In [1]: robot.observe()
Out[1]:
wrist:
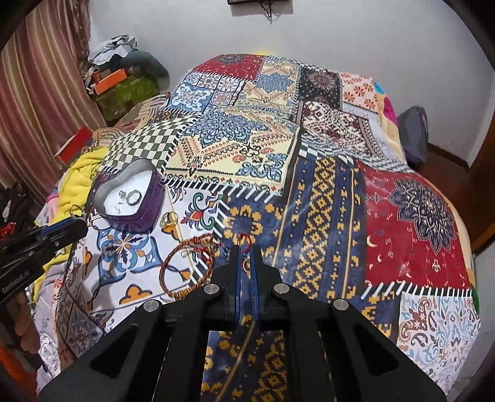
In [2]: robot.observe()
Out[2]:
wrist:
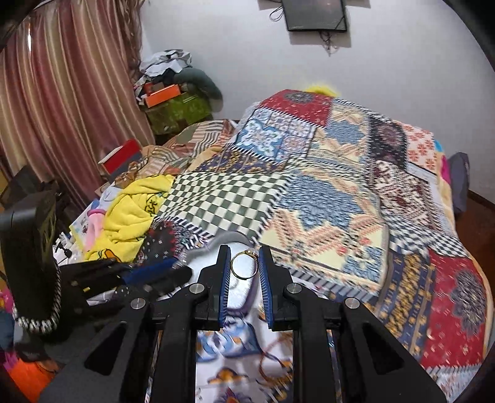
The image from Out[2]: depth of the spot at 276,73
116.0cm.
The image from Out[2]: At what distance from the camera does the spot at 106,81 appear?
113.6cm.
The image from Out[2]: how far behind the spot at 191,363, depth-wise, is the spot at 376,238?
16.5cm.
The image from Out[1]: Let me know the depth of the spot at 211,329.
6.7cm.
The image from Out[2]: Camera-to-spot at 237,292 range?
19.2cm.
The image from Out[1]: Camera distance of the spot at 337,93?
46.3cm.
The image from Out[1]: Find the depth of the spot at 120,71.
97.9cm.
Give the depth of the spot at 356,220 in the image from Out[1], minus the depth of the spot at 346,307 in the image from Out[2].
11.2cm.
